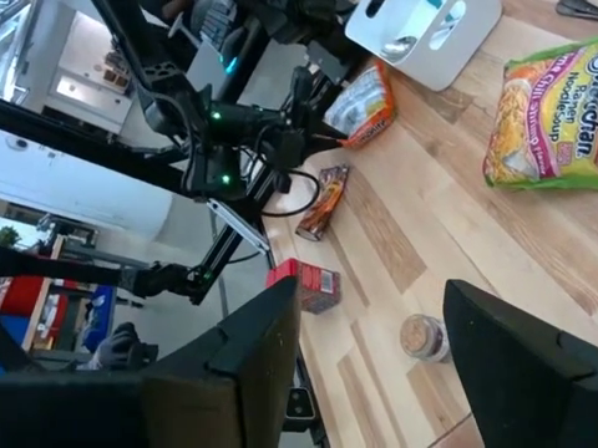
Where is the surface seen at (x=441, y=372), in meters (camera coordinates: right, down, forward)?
(0.139, 0.145, 0.382)

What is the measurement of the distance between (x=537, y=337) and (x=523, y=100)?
35.6 cm

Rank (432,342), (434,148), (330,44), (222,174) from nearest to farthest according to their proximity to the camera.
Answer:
(432,342) → (434,148) → (222,174) → (330,44)

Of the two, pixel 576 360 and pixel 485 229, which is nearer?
pixel 576 360

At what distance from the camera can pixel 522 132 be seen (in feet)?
1.134

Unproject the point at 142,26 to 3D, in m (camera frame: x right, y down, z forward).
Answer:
(-0.185, -0.237, 0.505)

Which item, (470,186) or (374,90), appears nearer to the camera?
(470,186)

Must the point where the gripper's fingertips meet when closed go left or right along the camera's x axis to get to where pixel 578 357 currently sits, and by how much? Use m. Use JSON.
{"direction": "right", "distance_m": 0.023}

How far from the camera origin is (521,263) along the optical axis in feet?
1.144

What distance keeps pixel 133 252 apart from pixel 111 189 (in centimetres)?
92.0

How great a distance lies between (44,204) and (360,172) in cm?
403.7

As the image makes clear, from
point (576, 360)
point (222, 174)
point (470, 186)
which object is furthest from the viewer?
point (222, 174)

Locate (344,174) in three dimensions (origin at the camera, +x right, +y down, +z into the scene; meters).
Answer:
(0.072, -0.076, 0.626)

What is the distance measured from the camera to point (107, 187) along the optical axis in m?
4.102

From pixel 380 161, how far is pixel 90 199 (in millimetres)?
4040

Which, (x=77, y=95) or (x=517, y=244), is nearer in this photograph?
(x=517, y=244)

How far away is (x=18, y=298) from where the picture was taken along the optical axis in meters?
3.156

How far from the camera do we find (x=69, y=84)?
14.732 feet

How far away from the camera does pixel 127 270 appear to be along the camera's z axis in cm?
85.4

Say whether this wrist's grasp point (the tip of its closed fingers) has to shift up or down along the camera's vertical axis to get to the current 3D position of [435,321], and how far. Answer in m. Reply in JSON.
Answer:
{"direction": "down", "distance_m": 0.071}

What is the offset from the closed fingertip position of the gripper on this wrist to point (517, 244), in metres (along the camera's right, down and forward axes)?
(0.182, 0.000, 0.250)

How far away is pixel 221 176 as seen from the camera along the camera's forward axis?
54.4 centimetres

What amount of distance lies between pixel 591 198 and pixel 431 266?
0.553 feet

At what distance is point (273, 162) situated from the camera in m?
0.550

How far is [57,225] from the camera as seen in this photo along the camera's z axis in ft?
13.841

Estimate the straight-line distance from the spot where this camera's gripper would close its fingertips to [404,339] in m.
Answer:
0.284

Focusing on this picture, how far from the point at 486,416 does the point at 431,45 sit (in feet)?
1.529
